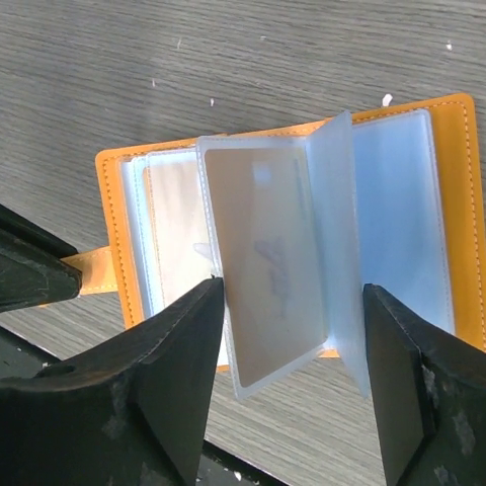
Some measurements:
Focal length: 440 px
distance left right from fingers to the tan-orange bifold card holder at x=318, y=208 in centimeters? right by 1.1 centimetres
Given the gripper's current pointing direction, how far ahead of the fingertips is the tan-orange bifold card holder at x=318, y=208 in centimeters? 3.3 centimetres
